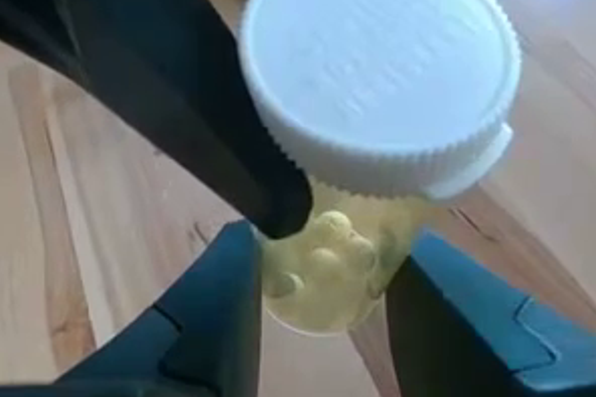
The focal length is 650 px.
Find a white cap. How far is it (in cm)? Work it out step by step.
Location: (381, 61)
Opposite edges: (239, 48), (516, 86)
Size in pixels = √((516 - 239)² + (86 - 48)²) = 280 px
Physical size ≈ 2.5 cm
Depth = focal length · physical size / size in pixels = 650 · 2.5 / 280 = 5.8 cm
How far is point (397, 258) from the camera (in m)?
0.094
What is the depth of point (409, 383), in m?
0.088
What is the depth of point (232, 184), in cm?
8.4
